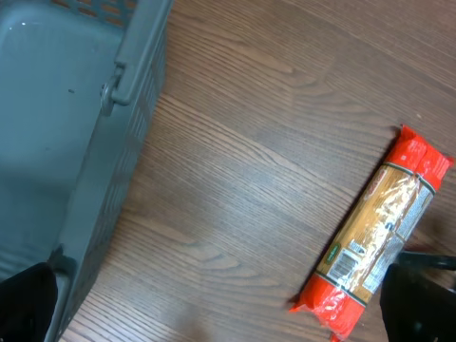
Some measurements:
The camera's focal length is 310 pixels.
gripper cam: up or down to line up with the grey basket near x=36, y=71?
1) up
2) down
1)
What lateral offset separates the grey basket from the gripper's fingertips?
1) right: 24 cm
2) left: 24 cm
2)
